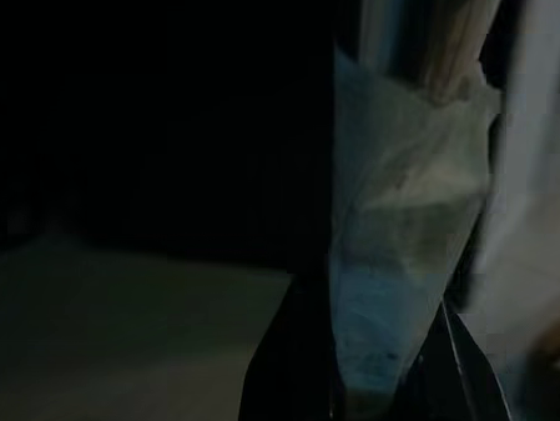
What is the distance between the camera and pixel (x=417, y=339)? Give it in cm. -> 6.2 cm
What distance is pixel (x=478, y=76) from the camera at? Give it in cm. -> 5.8 cm
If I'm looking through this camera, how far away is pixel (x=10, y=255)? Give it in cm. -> 95.5 cm
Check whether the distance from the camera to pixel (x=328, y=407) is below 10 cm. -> yes
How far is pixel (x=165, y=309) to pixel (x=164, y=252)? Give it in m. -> 0.107 m
